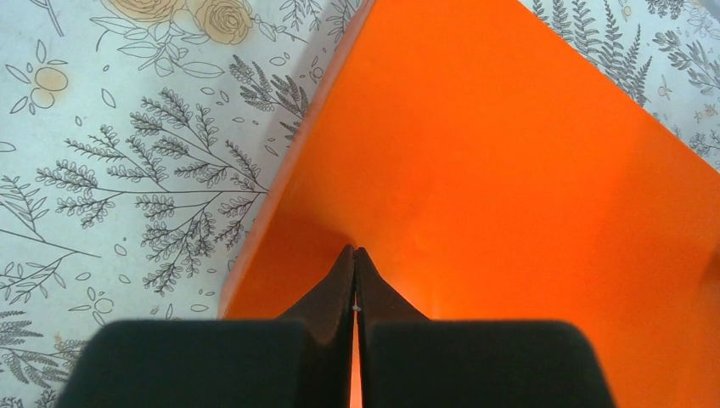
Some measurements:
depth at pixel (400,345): 1.3 inches
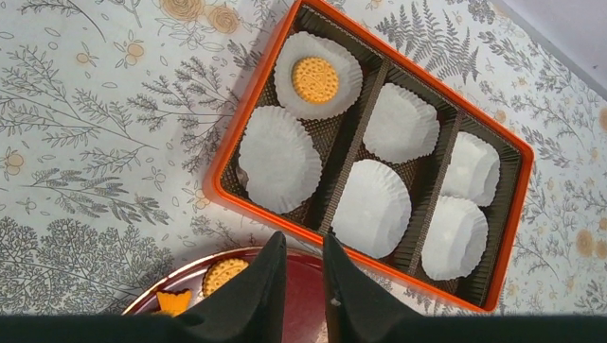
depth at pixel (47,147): 12.8 inches
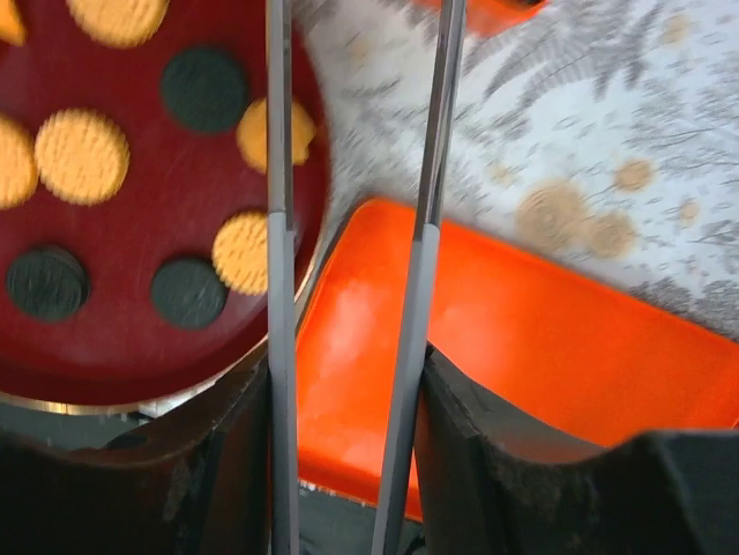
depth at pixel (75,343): 12.3 inches
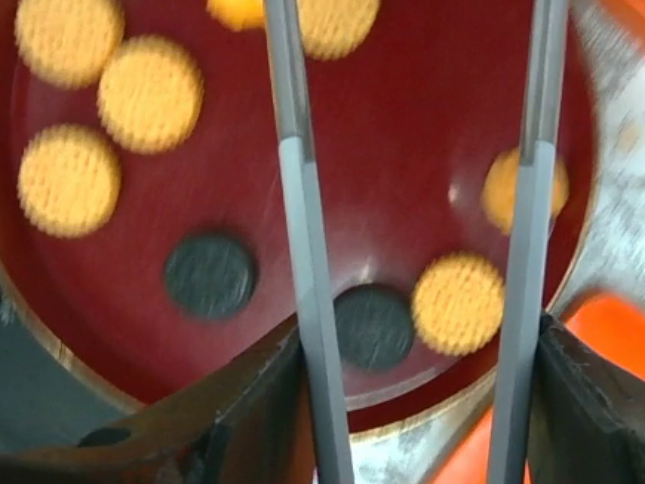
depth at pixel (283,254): 13.3 inches
